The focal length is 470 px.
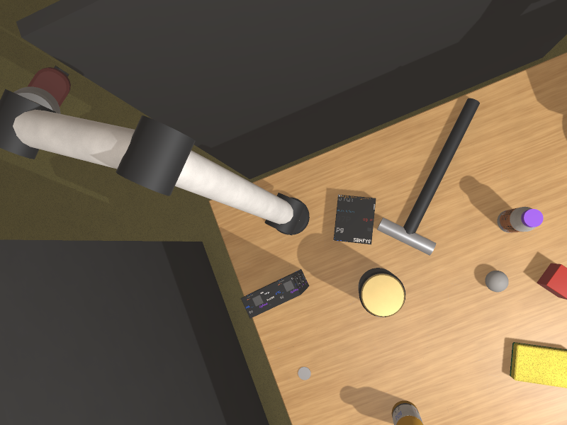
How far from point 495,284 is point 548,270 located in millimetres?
105

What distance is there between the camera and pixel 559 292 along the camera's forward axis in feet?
2.711

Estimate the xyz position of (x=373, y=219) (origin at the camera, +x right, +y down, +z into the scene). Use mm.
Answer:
(173, 14, 898)

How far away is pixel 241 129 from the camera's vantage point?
3.640 ft

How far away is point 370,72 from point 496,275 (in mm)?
519

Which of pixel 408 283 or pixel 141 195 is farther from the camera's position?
pixel 141 195

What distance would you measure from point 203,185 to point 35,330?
40.7 centimetres

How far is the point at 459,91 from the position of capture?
5.219 ft

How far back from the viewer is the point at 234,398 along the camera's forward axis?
1.399 metres

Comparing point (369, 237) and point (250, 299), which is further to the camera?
point (369, 237)

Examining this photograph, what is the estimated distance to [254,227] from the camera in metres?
0.960

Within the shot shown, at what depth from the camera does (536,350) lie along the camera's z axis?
843mm

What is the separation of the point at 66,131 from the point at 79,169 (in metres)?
1.412

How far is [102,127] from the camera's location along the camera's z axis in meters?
0.476

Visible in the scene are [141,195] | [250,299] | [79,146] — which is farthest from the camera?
[141,195]

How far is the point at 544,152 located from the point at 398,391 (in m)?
0.533

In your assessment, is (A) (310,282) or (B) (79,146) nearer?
(B) (79,146)

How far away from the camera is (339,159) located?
0.943 m

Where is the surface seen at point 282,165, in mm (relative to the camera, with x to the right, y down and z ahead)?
(-4, -167, 1663)

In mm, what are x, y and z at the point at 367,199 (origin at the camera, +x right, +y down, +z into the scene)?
(162, -25, 901)

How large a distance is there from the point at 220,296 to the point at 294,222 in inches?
34.85

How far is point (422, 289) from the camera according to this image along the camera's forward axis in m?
0.904

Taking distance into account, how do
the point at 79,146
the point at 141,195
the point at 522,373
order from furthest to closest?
the point at 141,195, the point at 522,373, the point at 79,146
